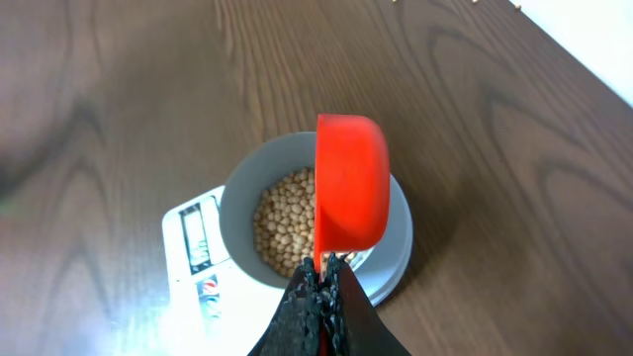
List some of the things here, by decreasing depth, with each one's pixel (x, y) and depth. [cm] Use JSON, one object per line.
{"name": "white kitchen scale", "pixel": [217, 309], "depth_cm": 26.6}
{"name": "gray bowl", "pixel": [282, 155], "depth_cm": 26.5}

